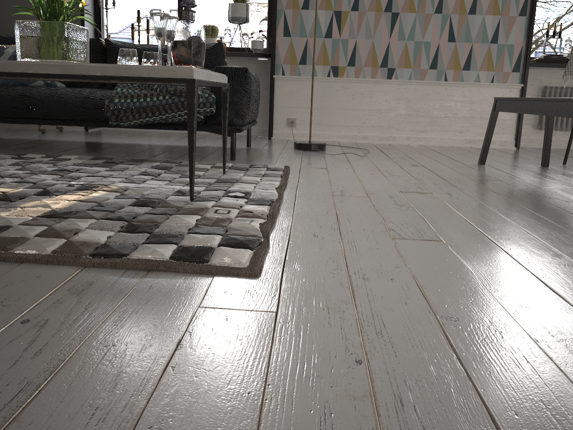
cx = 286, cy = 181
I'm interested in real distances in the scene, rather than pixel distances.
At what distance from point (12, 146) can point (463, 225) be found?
303 cm

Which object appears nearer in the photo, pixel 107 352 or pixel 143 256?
pixel 107 352

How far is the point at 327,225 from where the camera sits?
1639 millimetres

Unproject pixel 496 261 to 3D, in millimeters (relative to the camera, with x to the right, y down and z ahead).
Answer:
(571, 218, 1350)

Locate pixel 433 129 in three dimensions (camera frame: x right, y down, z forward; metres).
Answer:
(1.38, -0.48, 4.65)

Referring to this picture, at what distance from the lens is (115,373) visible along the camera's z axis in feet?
2.44

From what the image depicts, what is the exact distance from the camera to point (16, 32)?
6.68 ft

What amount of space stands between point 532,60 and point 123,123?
3706mm

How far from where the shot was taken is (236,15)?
177 inches

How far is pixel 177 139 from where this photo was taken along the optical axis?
433cm

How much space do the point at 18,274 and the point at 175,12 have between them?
36.3 meters

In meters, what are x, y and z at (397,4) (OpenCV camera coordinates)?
(1.01, -1.60, 4.48)

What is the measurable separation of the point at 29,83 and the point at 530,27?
4.14m

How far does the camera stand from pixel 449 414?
68 centimetres

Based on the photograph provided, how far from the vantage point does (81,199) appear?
1777 mm

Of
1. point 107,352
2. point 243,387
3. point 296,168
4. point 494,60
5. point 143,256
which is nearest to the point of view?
point 243,387

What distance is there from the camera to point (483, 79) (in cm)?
456

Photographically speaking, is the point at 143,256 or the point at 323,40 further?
the point at 323,40

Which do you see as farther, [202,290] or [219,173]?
[219,173]

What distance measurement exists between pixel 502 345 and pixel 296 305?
39cm

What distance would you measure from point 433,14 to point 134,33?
2820mm

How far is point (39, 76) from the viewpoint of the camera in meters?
1.78

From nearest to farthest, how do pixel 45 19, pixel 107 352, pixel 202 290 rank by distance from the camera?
pixel 107 352, pixel 202 290, pixel 45 19
